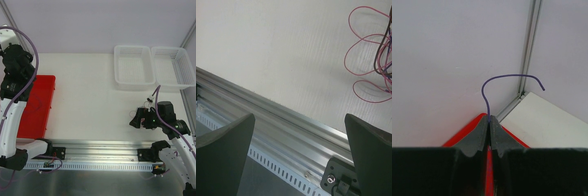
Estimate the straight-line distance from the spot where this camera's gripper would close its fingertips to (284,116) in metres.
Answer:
0.176

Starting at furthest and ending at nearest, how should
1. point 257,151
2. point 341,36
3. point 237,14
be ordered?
1. point 257,151
2. point 237,14
3. point 341,36

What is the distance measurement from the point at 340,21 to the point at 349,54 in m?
0.049

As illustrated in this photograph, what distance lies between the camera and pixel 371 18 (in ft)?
0.675

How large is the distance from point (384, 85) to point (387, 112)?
0.039m

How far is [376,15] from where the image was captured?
0.663ft

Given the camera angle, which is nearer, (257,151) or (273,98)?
(273,98)

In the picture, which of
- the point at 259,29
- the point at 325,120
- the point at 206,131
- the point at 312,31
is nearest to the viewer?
the point at 312,31

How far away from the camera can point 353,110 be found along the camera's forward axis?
0.801 ft

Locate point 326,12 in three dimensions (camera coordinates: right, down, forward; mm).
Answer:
(49, -129, 235)

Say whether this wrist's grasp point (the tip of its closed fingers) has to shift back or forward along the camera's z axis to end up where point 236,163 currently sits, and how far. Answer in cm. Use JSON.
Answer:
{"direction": "back", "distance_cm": 3.9}

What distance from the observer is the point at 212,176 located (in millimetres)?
81

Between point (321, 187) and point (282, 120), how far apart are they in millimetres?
151

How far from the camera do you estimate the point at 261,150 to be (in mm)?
376

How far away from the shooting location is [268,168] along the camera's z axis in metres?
0.375

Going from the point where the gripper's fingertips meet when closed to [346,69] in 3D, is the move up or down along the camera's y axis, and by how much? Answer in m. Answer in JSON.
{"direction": "up", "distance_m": 0.060}

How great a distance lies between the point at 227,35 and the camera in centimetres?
35.9

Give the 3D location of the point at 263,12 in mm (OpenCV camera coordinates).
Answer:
(-57, -160, 297)

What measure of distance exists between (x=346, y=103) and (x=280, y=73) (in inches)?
5.30

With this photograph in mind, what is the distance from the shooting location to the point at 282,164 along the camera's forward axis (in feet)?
1.140

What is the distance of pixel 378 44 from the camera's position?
207mm

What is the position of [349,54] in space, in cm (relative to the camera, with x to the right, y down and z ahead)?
(8.2, -6.4, 23.0)

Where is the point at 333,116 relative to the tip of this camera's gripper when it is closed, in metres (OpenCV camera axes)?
(0.061, 0.013, 0.115)

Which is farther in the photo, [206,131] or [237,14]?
[206,131]

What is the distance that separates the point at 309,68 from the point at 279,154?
0.199 metres

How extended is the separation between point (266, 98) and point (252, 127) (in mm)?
193

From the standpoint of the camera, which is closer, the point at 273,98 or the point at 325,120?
the point at 325,120
